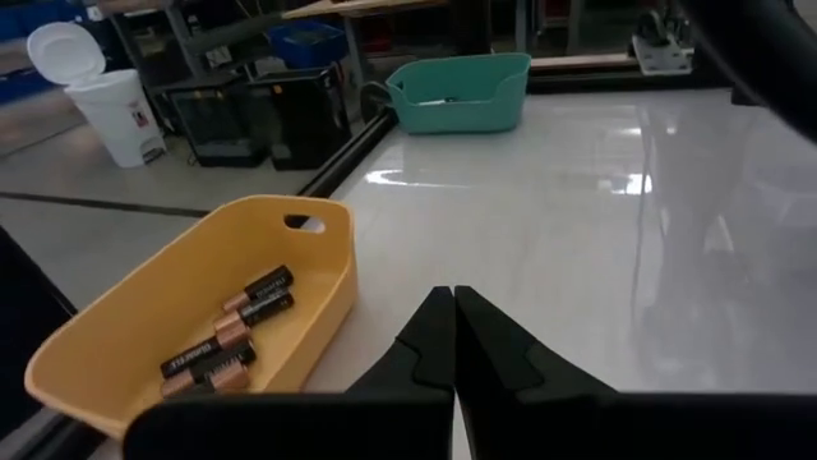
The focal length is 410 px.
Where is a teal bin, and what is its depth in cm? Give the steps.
Pixel: (452, 106)
Edges: (392, 100), (524, 90)
Apparent size = √((524 - 392)² + (100 - 90)²) = 132 px
Real size ≈ 14.4 cm
Depth = focal length · real size / apparent size = 410 · 14.4 / 132 = 44.7 cm
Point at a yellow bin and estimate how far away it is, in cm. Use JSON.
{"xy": [92, 372], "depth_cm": 19.3}
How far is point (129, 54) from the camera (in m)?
3.069
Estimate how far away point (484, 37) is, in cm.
148.5
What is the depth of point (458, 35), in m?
1.484
